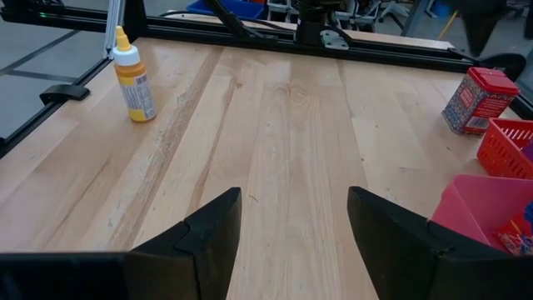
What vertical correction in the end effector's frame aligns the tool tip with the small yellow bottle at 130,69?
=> Up: 4 cm.
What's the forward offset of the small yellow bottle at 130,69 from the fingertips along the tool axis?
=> Roughly 23 cm.
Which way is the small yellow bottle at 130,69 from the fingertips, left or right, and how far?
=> Left: 17 cm.
